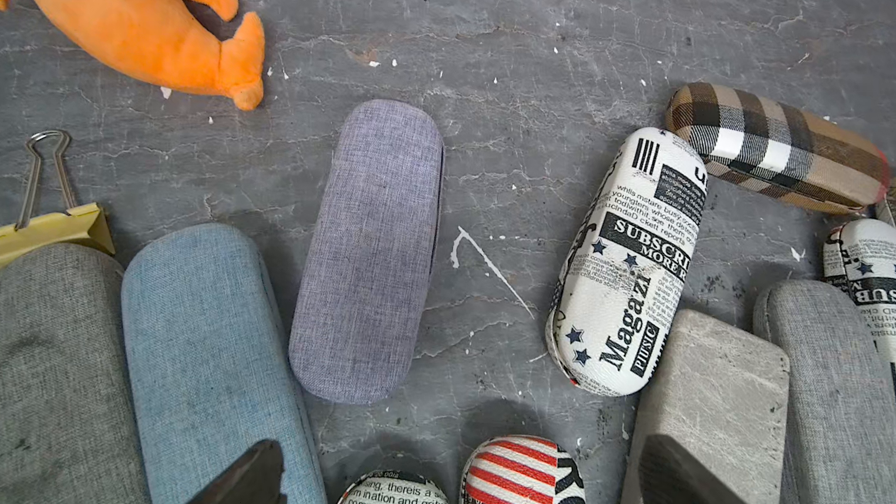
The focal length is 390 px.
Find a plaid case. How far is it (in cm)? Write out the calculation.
Position in the image: (768, 147)
Opposite edges: (666, 111), (886, 188)
Size in the image = √((886 - 666)² + (188 - 111)²) = 233 px
Actual size ≈ 15.6 cm
Distance = focal length × actual size / size in the image = 390 × 15.6 / 233 = 26.1 cm
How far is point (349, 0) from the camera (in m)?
0.295
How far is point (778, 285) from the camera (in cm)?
24.3
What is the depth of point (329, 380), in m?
0.188
